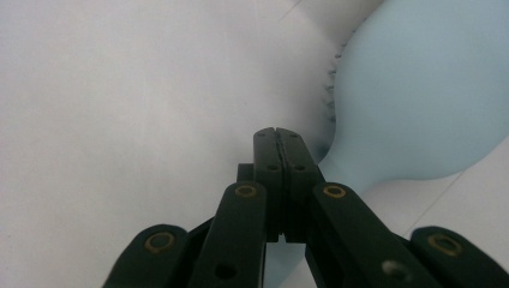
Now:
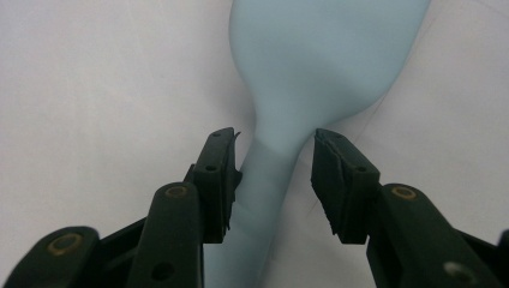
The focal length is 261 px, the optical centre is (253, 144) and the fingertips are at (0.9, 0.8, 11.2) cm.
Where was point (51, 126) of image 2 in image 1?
[116, 130]
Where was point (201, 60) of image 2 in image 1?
[289, 96]
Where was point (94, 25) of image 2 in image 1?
[185, 36]
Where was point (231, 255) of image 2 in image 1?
out of view
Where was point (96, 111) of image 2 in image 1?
[169, 124]
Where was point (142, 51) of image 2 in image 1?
[230, 73]
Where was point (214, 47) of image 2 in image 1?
[305, 86]
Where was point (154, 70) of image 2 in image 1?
[238, 95]
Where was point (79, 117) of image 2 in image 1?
[149, 126]
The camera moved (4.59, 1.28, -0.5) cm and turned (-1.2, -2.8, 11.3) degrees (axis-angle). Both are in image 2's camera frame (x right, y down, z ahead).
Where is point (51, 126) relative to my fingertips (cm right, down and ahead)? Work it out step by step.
In image 1: (116, 130)
Lens distortion: small
Corrected for the turn = (116, 130) rotated by (1.2, 2.8, -11.3) degrees = (131, 150)
Parallax in x = 131 - 51 = 80 px
Pixels from centre = 131 - 253 = -122 px
Depth = (focal length * move right - pixels from centre * move ahead) / parallax = (261 * 4.59 - (-122) * (-0.5)) / 80 = (1197.99 - 61) / 80 = 1136.99 / 80 = 14.2 cm
Right of the camera = (x - centre x) * depth / focal length = (51 - 253) * 14.2 / 261 = -11.0 cm
Down from the camera = (y - centre y) * depth / focal length = (126 - 144) * 14.2 / 261 = -1.0 cm
From the fingertips = (right, down, depth) - fingertips = (-11.0, -1.0, 14.2) - (0.9, 0.8, 11.2) = (-11.9, -1.8, 3.0) cm
Would the fingertips close on that exact spot? no
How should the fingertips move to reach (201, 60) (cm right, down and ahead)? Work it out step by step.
In image 1: (289, 96)
Lens distortion: small
Corrected for the turn = (289, 96) rotated by (1.2, 2.8, -11.3) degrees = (291, 83)
Parallax in x = 291 - 201 = 90 px
Pixels from centre = 291 - 253 = 38 px
Depth = (focal length * move right - pixels from centre * move ahead) / parallax = (261 * 4.59 - 38 * (-0.5)) / 90 = (1197.99 - (-19)) / 90 = 1216.99 / 90 = 13.5 cm
Right of the camera = (x - centre x) * depth / focal length = (201 - 253) * 13.5 / 261 = -2.7 cm
Down from the camera = (y - centre y) * depth / focal length = (60 - 144) * 13.5 / 261 = -4.3 cm
From the fingertips = (right, down, depth) - fingertips = (-2.7, -4.3, 13.5) - (0.9, 0.8, 11.2) = (-3.6, -5.1, 2.3) cm
Would the fingertips close on that exact spot? no
